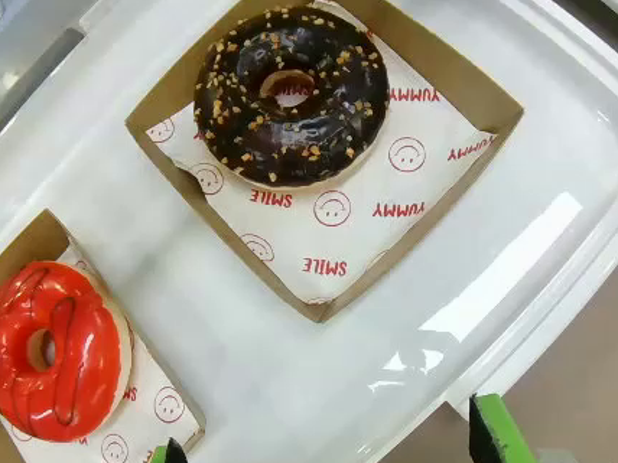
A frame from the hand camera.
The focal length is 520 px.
the red-glazed donut @ (51, 352) observed depth (millimeters):
239
camera-to-nut-topped chocolate donut @ (292, 100) distance (millimeters):
246
closer to viewer the spot at (64, 257) vs the spot at (595, 281):
spot at (595, 281)
viewer distance to the spot at (192, 84) (millimeters):
252
the red-glazed donut @ (51, 352) to the nut-topped chocolate donut @ (292, 100) dist (millimeters):
175
depth reading for the spot at (425, 55) (millimeters):
240
